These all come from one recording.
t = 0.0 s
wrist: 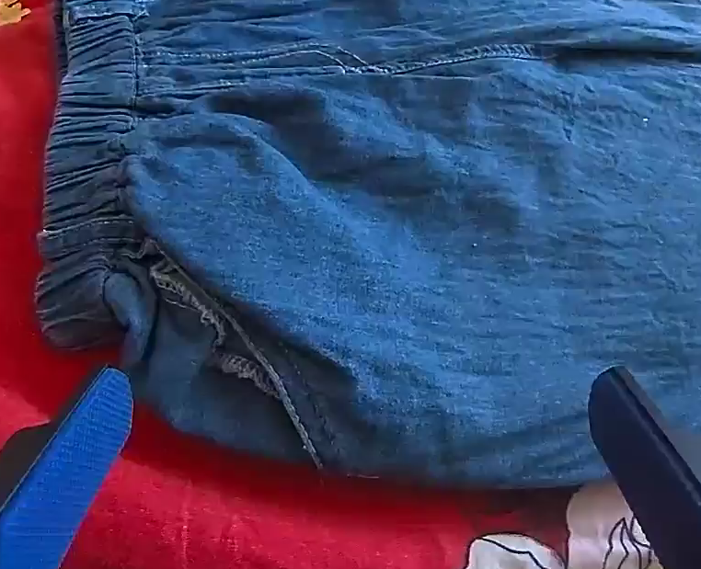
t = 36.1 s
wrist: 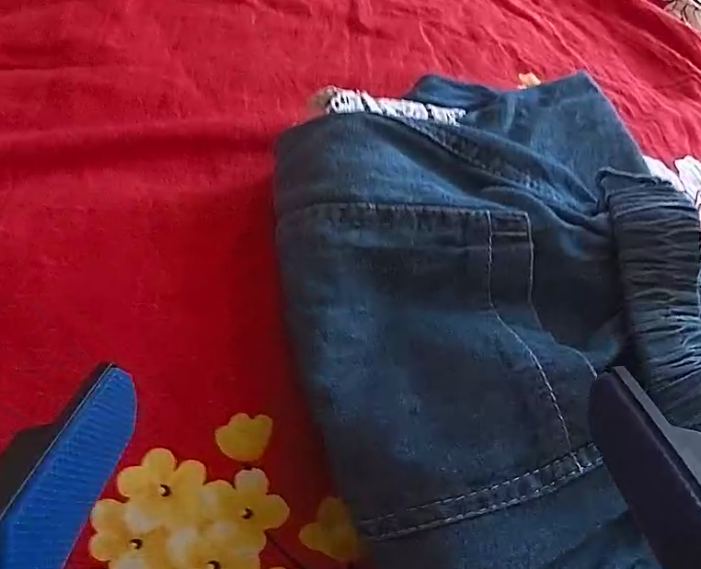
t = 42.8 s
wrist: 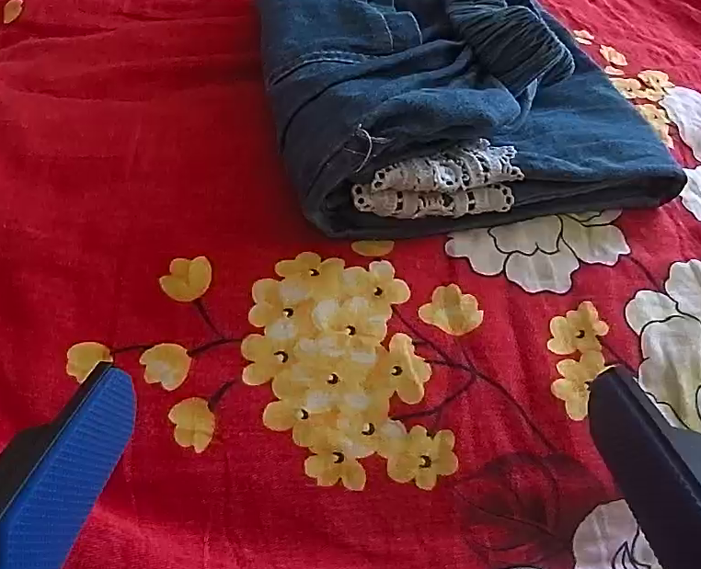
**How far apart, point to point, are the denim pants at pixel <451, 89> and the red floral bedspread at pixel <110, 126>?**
Roughly 15.3 cm.

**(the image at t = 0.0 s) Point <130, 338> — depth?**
About 16.0 cm.

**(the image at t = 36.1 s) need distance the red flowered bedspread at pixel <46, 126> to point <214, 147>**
It's about 7.5 cm.

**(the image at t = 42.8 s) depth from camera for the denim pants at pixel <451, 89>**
It's about 18.9 cm away.

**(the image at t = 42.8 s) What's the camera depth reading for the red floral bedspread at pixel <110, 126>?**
Approximately 23.5 cm.

